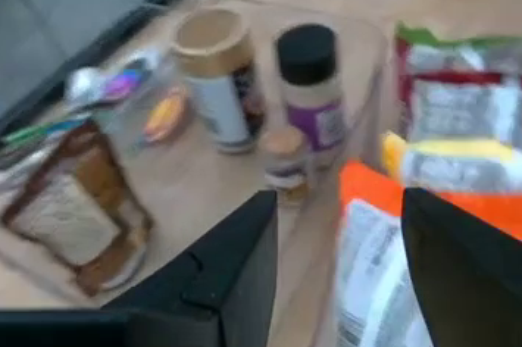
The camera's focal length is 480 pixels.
**Question:** Am I to the right of the orange ramen packet at pixel column 384, row 280, meaning I should slide left? Return a boolean.
**Answer:** False

**Question:** How far in front of the end effector tip, along its axis, is the orange ramen packet at pixel column 384, row 280?
**Answer:** 3.6 in

**Question:** Give the vertical distance between the gripper's pointing direction and the orange ramen packet at pixel column 384, row 280 in the hand-mounted camera view.
**Answer:** Down 3.7 in

